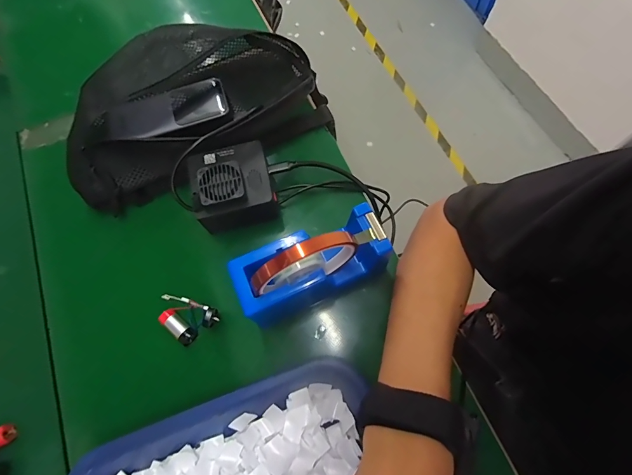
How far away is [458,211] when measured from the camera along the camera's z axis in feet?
1.045

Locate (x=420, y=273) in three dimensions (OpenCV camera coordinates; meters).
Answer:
(0.086, 0.029, 0.297)

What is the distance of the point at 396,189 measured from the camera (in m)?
1.149

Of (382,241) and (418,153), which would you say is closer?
(382,241)

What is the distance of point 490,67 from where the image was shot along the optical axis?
4.392ft

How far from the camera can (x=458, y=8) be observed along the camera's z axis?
149.7 centimetres

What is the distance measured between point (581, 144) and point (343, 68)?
880mm

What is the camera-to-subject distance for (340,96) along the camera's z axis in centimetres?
131.8

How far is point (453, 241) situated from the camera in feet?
1.013

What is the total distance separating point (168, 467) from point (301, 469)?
11.1 centimetres

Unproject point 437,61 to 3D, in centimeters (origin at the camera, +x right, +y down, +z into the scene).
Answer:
(49.0, -71.2, 142.3)

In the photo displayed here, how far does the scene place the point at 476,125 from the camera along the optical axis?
133.3 centimetres

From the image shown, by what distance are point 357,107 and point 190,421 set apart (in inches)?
47.68

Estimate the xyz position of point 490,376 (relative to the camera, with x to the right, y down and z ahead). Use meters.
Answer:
(0.180, 0.142, 0.372)

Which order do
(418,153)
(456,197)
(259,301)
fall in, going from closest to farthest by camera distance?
(259,301)
(456,197)
(418,153)

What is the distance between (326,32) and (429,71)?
44.9 cm

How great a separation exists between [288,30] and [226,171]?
1356mm

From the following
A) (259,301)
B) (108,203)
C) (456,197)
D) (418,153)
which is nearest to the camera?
(259,301)

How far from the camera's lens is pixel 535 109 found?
1256 mm

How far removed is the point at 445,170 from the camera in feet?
3.899

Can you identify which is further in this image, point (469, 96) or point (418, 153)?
point (469, 96)

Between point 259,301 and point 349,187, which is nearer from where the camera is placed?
point 259,301

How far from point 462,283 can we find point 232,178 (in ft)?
0.735
